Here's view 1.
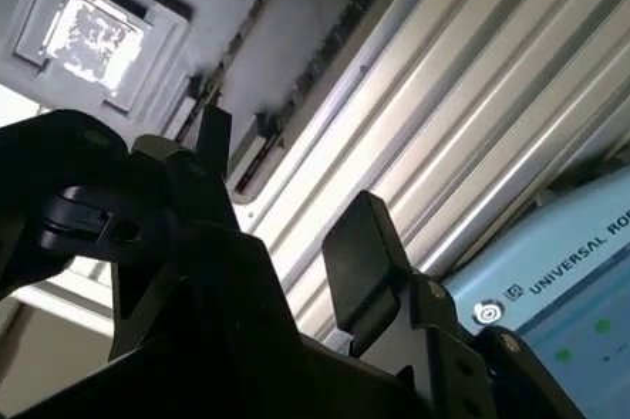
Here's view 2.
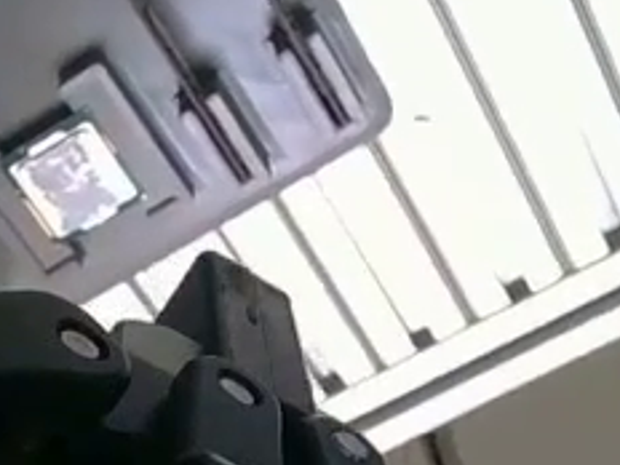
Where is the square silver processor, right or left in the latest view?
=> left
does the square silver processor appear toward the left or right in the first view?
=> left
